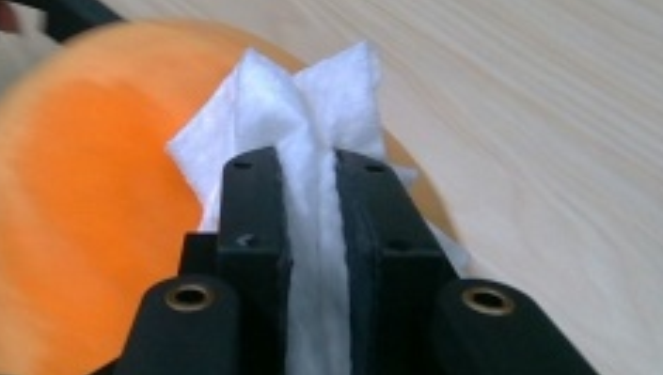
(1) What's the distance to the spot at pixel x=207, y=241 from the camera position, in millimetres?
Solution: Around 85mm.
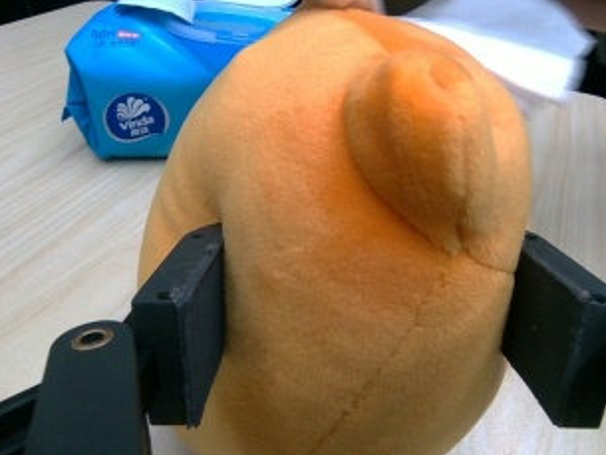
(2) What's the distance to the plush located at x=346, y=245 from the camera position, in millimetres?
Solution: Around 72mm.
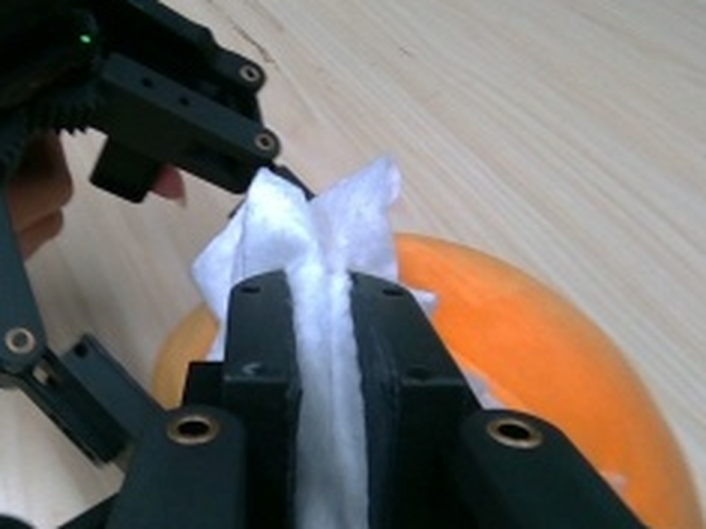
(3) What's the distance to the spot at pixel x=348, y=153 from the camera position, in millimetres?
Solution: Around 337mm.
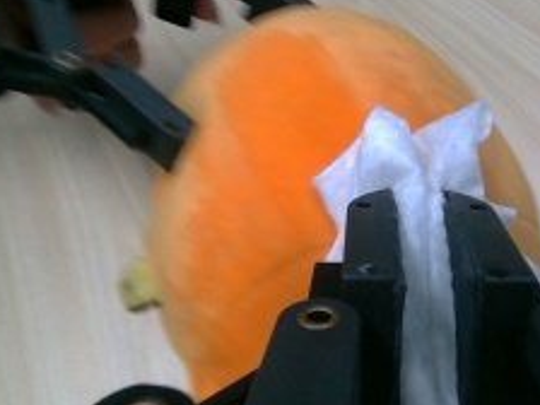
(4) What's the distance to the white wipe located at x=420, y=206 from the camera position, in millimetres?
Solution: Around 91mm.
